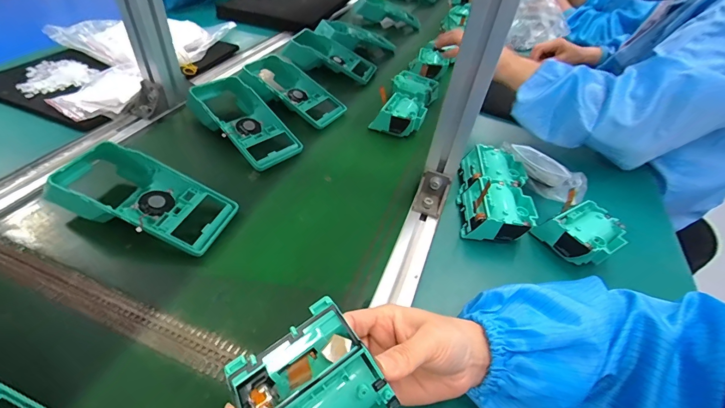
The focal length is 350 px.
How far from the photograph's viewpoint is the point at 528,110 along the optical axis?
523mm

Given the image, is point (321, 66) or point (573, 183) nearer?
point (573, 183)

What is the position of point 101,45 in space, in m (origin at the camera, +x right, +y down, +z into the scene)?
(-0.455, -0.276, 0.613)

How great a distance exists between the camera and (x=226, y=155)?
51.2cm

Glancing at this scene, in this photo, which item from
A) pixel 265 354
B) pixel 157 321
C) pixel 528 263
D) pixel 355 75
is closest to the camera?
pixel 265 354

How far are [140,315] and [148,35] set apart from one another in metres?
0.39

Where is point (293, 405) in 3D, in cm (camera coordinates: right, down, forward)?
(-3.6, 10.5, 18.3)

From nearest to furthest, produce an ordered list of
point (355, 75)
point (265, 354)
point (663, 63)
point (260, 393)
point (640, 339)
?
point (260, 393) < point (265, 354) < point (640, 339) < point (663, 63) < point (355, 75)

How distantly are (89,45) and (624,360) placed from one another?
0.86 m

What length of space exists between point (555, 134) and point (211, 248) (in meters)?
0.50

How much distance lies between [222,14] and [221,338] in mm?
839

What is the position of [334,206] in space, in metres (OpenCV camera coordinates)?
(-0.035, 0.003, 0.439)

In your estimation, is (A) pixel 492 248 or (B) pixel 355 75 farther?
(B) pixel 355 75

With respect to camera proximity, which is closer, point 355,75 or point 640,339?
point 640,339

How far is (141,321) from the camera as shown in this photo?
0.31 meters

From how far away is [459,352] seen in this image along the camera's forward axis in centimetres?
23.8

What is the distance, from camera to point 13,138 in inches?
24.12

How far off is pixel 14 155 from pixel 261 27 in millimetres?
556

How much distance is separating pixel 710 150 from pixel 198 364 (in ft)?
2.45

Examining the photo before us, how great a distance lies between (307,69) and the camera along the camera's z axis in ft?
2.35

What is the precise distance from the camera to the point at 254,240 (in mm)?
391

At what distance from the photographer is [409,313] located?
25.7cm

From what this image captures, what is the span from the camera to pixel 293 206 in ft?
1.42
